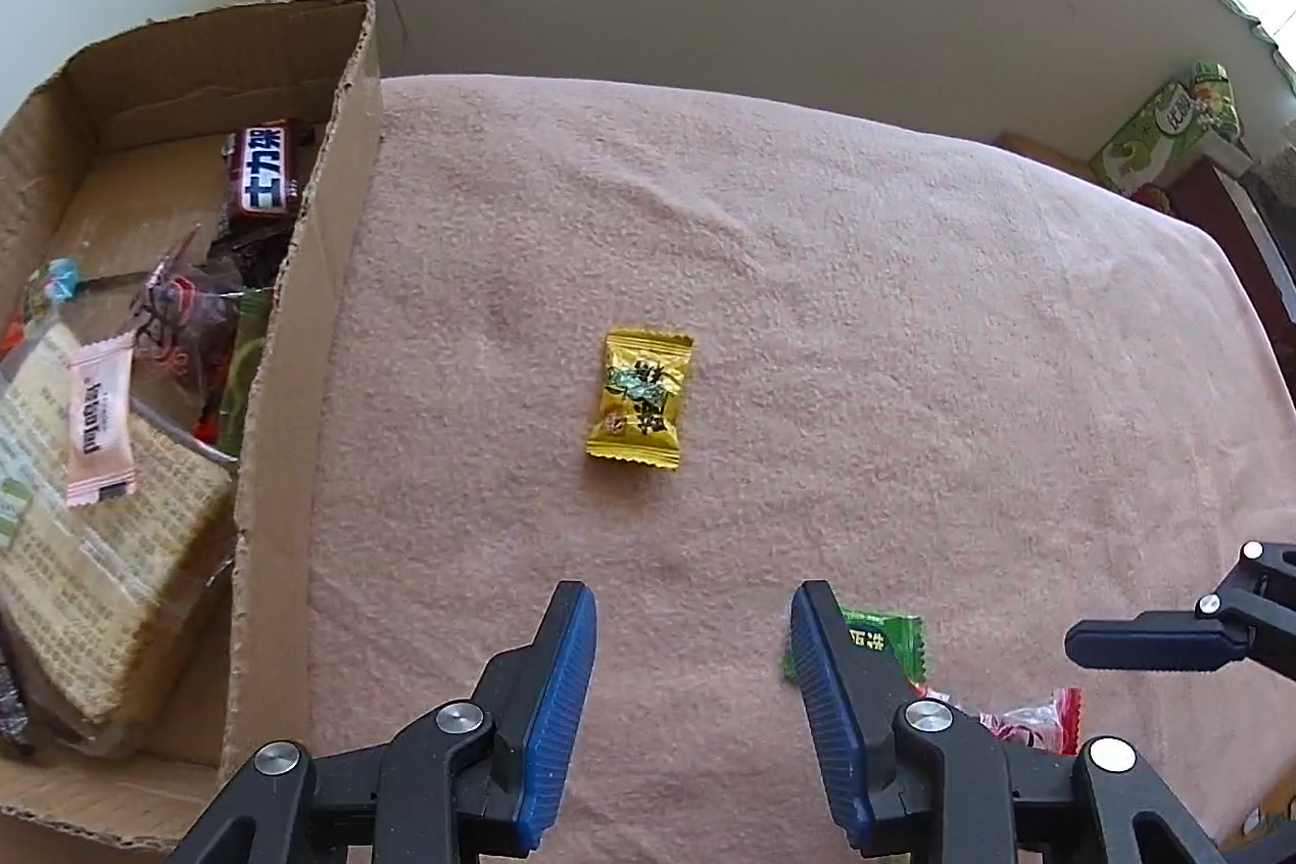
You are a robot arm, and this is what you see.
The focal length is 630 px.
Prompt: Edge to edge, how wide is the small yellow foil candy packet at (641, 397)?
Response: 3 centimeters

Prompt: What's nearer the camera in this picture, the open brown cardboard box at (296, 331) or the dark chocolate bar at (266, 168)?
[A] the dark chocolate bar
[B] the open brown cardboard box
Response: B

